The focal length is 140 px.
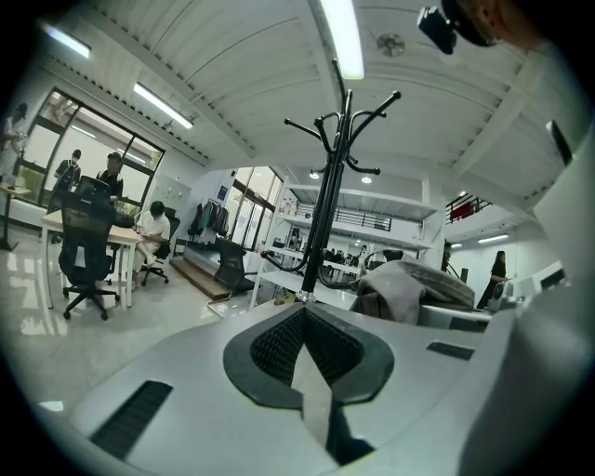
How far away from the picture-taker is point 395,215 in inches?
65.65

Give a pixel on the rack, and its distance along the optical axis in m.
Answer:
(330,186), 0.336 m

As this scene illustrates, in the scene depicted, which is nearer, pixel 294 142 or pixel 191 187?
pixel 294 142

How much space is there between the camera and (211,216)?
142.25 inches

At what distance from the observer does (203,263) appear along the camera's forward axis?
279.1cm

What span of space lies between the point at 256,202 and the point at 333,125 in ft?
12.336

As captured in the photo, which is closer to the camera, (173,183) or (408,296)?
(408,296)

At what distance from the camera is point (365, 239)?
1.683 m

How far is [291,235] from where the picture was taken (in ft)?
7.099

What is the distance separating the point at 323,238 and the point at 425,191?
2324mm

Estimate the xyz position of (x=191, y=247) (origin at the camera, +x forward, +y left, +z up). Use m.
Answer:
(3.386, 3.010, -0.321)

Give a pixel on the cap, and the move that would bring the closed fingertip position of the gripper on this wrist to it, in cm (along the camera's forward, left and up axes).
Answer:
[409, 288], offset (-2.8, -7.1, 1.6)

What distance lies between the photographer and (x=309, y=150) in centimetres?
233.1

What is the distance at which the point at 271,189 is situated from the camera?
497.2 cm

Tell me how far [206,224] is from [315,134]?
407.8 cm

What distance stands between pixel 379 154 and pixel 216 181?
4.239 meters

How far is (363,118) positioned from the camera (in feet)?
4.541

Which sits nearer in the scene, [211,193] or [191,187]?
[191,187]

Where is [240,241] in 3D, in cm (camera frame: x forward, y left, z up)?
(451.0, 197.5, -16.5)
